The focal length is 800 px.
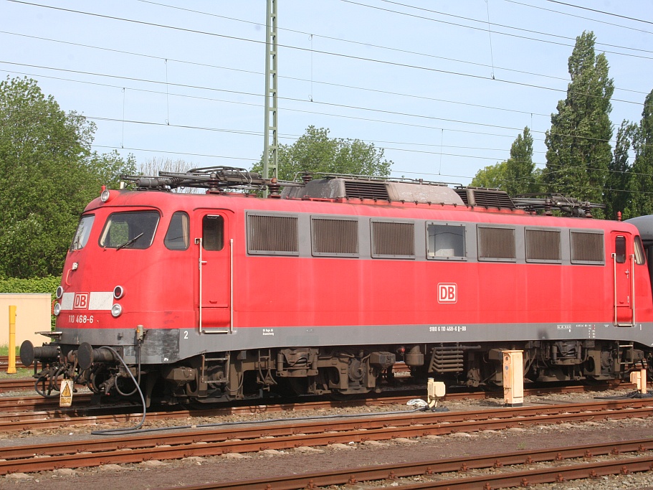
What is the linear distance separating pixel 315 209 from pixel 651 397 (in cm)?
907

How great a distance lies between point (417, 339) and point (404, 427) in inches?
137

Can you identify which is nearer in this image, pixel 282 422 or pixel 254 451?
pixel 254 451

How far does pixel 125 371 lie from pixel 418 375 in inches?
280

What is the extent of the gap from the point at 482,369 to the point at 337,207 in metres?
5.62

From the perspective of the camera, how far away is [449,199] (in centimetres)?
1774

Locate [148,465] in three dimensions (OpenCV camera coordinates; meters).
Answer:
(-2.35, 2.91, 10.51)

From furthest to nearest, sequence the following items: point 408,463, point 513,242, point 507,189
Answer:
point 507,189, point 513,242, point 408,463

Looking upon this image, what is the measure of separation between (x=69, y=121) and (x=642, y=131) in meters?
40.5

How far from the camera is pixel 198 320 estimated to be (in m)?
13.6

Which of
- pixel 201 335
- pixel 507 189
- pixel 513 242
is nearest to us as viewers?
pixel 201 335

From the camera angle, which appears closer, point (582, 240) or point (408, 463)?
point (408, 463)

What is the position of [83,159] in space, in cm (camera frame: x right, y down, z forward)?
(-1369, -481, 4481)

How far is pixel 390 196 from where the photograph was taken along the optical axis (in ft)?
55.3

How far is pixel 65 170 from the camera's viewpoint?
137 feet

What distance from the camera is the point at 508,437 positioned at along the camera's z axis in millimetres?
13132

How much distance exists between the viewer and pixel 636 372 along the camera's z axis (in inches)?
733

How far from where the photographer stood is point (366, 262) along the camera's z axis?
15.6m

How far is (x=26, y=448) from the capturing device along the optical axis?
10.6m

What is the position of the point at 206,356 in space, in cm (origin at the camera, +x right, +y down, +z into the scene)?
(-209, 193, 1382)

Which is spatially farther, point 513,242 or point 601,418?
point 513,242

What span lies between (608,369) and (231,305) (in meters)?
10.2

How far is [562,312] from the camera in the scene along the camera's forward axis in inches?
721
